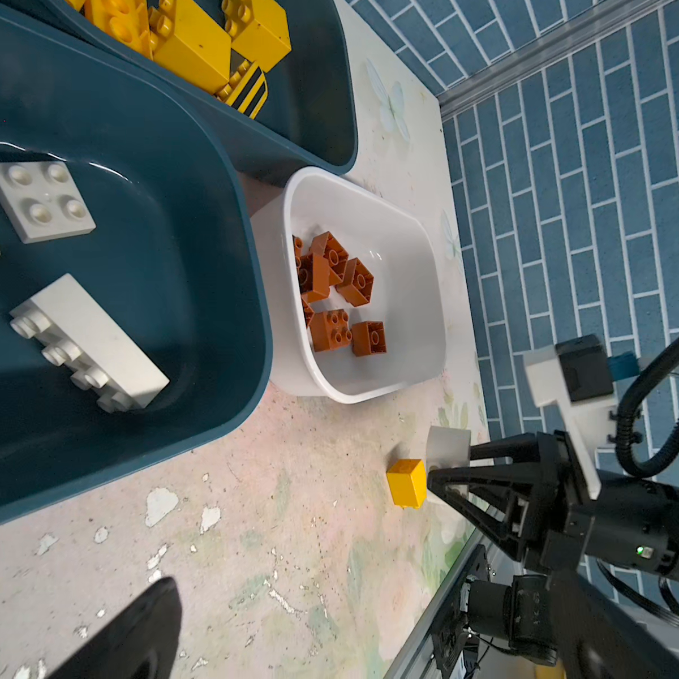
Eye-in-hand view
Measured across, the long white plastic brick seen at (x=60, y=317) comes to 3 centimeters.
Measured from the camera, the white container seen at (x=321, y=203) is 32 centimeters away.
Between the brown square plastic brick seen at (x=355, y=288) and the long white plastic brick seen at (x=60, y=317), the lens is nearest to the long white plastic brick.
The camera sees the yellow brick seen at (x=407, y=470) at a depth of 42 centimeters.
